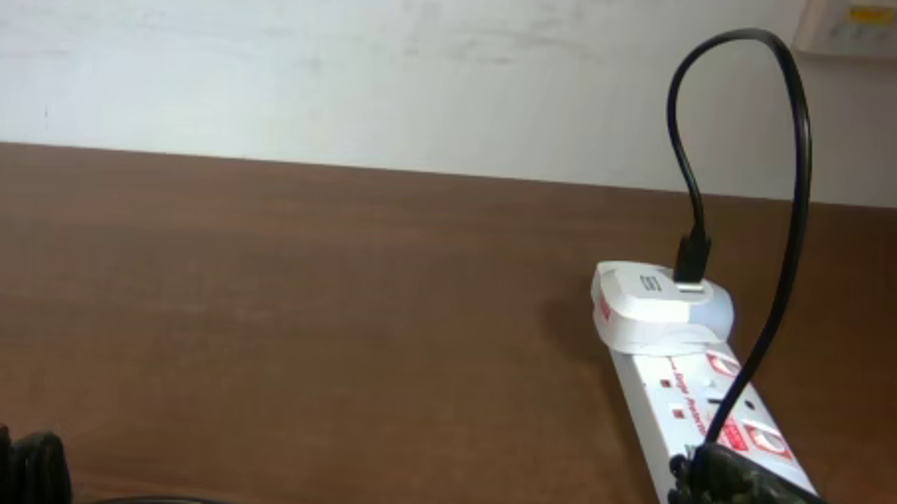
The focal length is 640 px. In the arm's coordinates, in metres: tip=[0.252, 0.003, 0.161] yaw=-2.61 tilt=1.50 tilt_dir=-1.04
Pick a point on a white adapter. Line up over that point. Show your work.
White adapter: pixel (660, 323)
Going straight down, the gripper lands: below the picture
Gap right in the picture: about 0.154 m
Gap up in the picture: about 0.215 m
Picture right, in the arm's axes = (cos(yaw), sin(yaw)) = (cos(-2.61), sin(-2.61)) = (-0.862, -0.507)
Picture up, in the arm's axes = (-sin(yaw), cos(yaw)) = (0.507, -0.862)
Move = gap right * picture right + gap up * picture up = 0.154 * (-0.862, -0.507) + 0.215 * (0.507, -0.862) = (-0.024, -0.263) m
Goal = tip + move = (0.252, 0.003) + (-0.024, -0.263) = (0.228, -0.260) m
Length of the move = sqrt((-0.024)^2 + (-0.263)^2) = 0.264 m
Lined up before the move (within 0.02 m)? 0.264 >= 0.02, so no
